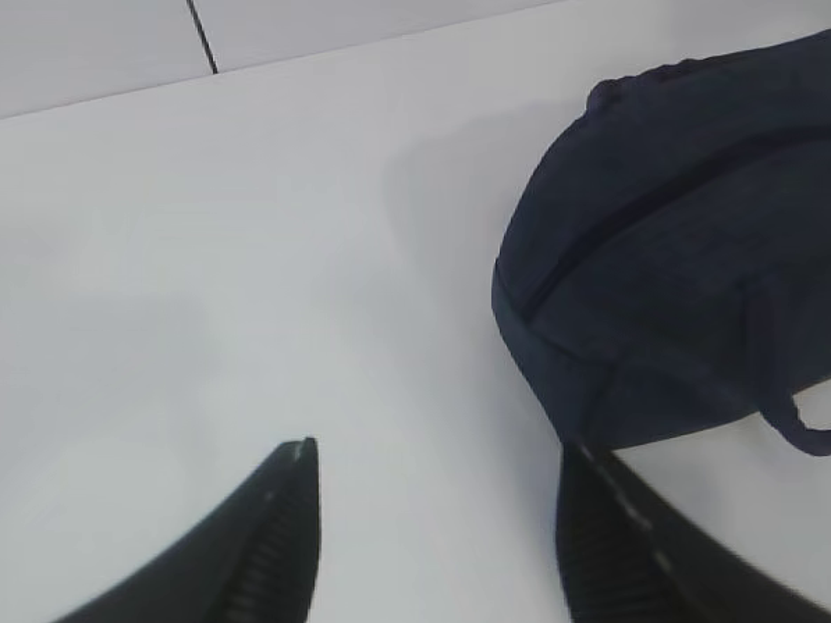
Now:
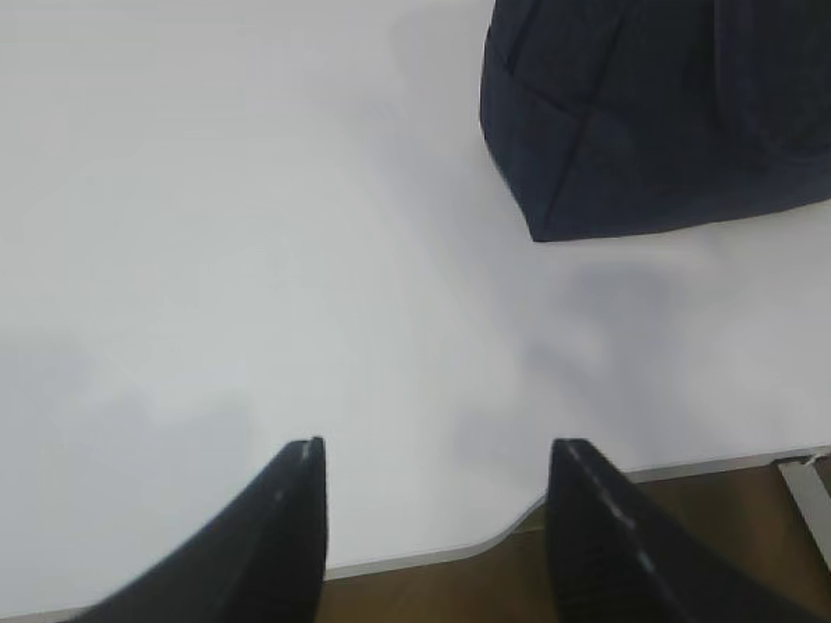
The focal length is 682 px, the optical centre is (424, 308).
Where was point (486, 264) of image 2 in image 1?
[523, 490]
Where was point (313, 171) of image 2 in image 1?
[327, 394]
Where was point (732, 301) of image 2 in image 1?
[778, 493]
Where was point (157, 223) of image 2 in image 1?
[180, 500]
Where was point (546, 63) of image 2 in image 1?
[567, 332]
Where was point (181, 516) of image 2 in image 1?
out of view
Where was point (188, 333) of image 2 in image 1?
out of view
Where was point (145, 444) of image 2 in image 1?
out of view
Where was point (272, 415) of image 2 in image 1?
out of view
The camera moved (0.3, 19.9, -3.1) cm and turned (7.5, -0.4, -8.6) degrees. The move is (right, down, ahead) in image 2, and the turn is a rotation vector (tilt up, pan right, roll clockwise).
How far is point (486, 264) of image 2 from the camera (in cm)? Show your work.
Same point in image 1: (523, 490)
Lens distortion: small
Without the rotation = (523, 490) rotated by (-7.5, 0.4, 8.6) degrees = (496, 604)
Parallax in y = 604 - 264 = 340 px
Pixels from centre = 604 - 308 = 296 px
Depth = (focal length × move down - pixels from centre × move ahead) / parallax = (682 × 19.9 - 296 × (-3.1)) / 340 = (13571.8 - (-917.6)) / 340 = 14489.4 / 340 = 42.6 cm
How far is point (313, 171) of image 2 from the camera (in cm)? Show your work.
Same point in image 1: (327, 394)
Lens distortion: small
Without the rotation = (327, 394) rotated by (-7.5, 0.4, 8.6) degrees = (311, 471)
Parallax in y = 471 - 171 = 300 px
Pixels from centre = 471 - 308 = 163 px
Depth = (focal length × move down - pixels from centre × move ahead) / parallax = (682 × 19.9 - 163 × (-3.1)) / 300 = (13571.8 - (-505.3)) / 300 = 14077.1 / 300 = 46.9 cm
